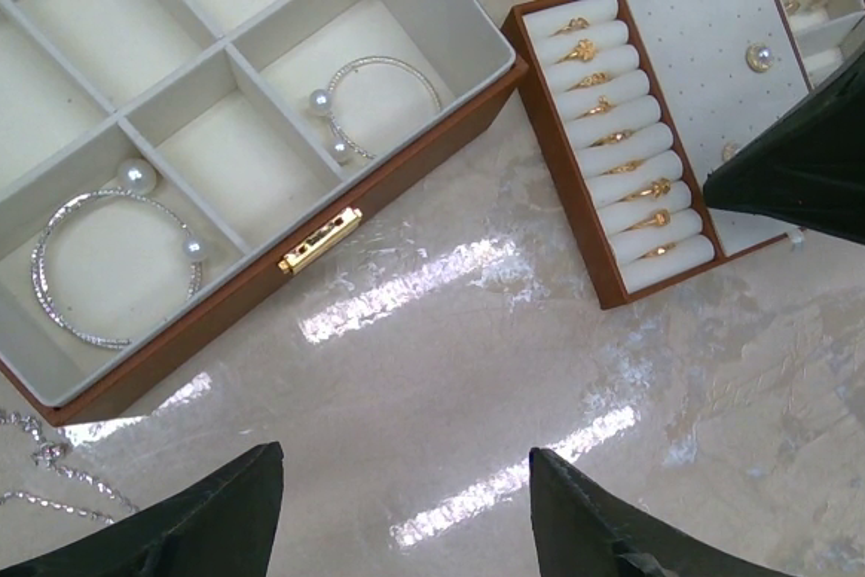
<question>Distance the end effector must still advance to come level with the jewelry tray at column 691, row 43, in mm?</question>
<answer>242 millimetres.</answer>
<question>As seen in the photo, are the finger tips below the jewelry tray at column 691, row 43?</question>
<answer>Yes.</answer>
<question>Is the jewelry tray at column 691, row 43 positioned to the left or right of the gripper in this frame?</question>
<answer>Right.</answer>
